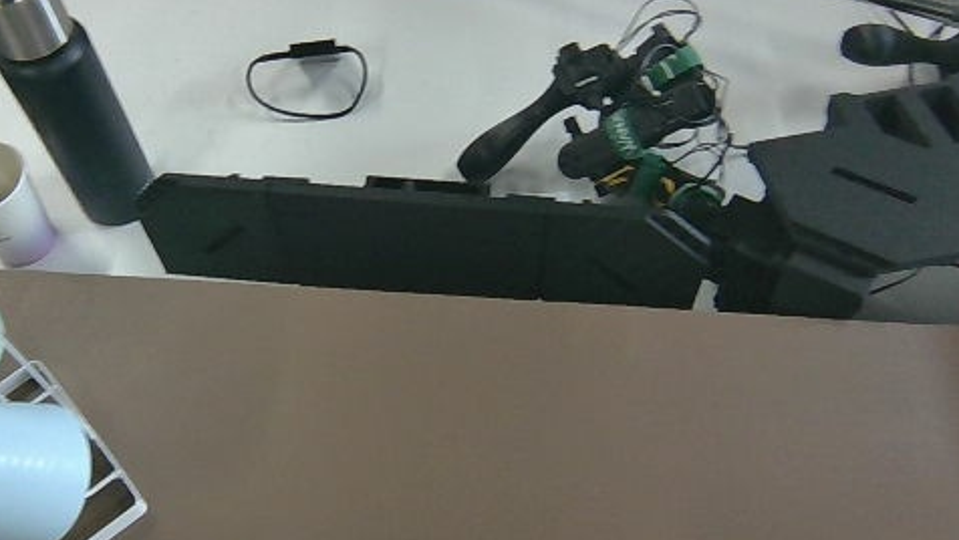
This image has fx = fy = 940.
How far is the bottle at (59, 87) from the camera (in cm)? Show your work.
Physical size ≈ 6.6 cm
Endpoints: (24, 109), (99, 64)
Size in pixels = √((99 − 24)² + (109 − 64)²) = 87 px
Depth = focal length × physical size ÷ size in pixels = 940 × 6.6 ÷ 87 = 71.3 cm
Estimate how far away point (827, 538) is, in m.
0.527
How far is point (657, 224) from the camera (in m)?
0.624
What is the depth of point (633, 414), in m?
0.580
